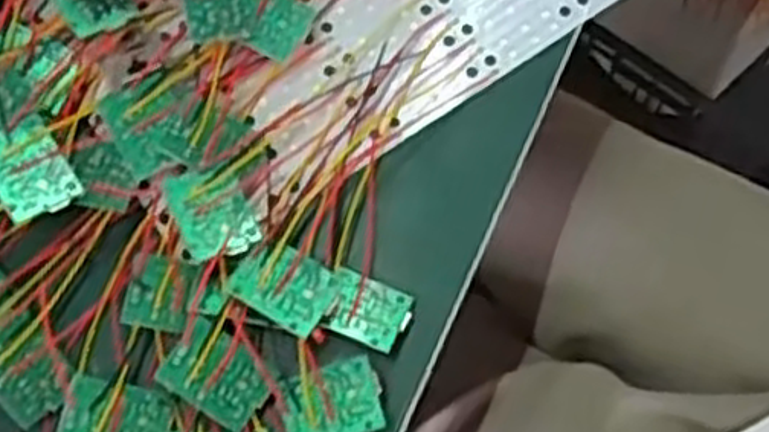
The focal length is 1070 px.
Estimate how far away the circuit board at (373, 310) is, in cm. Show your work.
Endpoints: (334, 279), (413, 313)
Physical span ≈ 3.1 cm
Apparent span = sqrt((413 - 334)^2 + (313 - 279)^2) = 86 px
Distance = focal length * physical span / apparent span = 1070 * 3.1 / 86 = 38.6 cm
